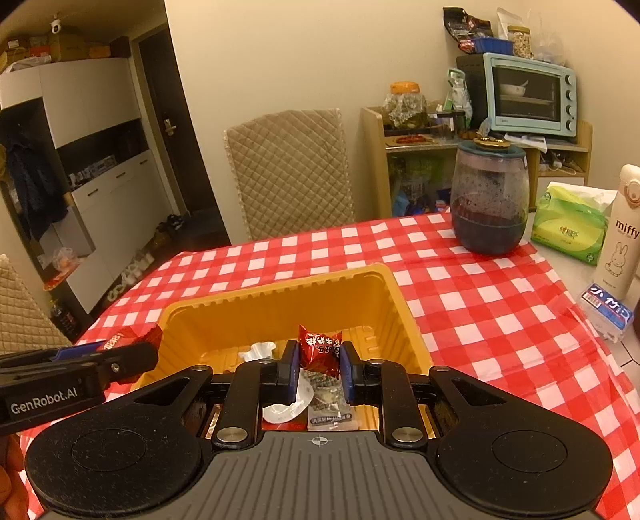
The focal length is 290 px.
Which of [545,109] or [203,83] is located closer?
[545,109]

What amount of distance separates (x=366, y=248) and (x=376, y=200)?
0.742m

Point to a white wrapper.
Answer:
(258, 352)

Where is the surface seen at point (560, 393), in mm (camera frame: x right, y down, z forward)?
(239, 117, 207)

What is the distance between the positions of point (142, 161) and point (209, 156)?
1.776 m

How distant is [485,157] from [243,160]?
885 mm

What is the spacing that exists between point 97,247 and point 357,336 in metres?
2.327

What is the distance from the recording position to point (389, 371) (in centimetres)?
9.2

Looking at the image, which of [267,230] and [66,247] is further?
[66,247]

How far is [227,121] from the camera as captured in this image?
114.2 cm

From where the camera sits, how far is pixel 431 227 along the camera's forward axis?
0.501 meters

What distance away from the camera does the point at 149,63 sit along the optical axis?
6.934 ft

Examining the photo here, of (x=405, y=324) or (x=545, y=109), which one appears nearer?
(x=405, y=324)

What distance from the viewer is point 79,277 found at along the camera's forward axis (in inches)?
63.89

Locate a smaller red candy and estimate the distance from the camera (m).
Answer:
[320, 350], 0.134 m

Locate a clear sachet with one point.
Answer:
[330,416]

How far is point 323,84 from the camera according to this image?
1.048 metres

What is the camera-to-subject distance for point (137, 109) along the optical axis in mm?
2229

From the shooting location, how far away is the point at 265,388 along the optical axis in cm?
8.9

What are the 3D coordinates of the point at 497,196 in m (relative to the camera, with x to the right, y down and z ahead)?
(0.245, -0.109, 0.348)
